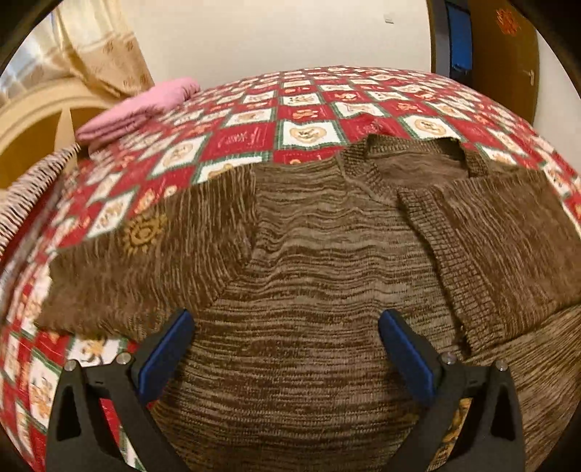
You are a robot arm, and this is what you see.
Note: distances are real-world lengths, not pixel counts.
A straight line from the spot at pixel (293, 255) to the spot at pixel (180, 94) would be 95.1 centimeters long.
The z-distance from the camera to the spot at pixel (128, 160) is 35.7 centimeters.
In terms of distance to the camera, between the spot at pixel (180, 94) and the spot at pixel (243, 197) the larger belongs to the spot at pixel (180, 94).
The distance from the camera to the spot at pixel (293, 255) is 12.9 centimeters.
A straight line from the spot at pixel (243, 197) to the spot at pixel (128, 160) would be 37.6 centimeters long.
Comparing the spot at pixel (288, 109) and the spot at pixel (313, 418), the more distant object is the spot at pixel (288, 109).
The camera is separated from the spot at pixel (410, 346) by 7.2 centimeters.
